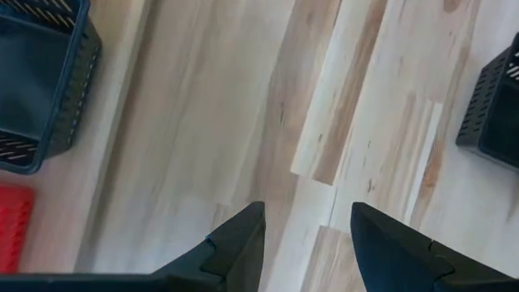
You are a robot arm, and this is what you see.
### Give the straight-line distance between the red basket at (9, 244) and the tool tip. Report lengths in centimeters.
around 23 cm

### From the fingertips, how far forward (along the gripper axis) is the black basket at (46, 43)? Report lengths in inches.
around 6 in

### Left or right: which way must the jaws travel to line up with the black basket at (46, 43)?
left

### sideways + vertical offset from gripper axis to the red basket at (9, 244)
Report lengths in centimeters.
left: 20 cm, then down: 7 cm

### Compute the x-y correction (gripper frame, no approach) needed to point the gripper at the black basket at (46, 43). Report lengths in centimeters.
left: 20 cm, then up: 7 cm

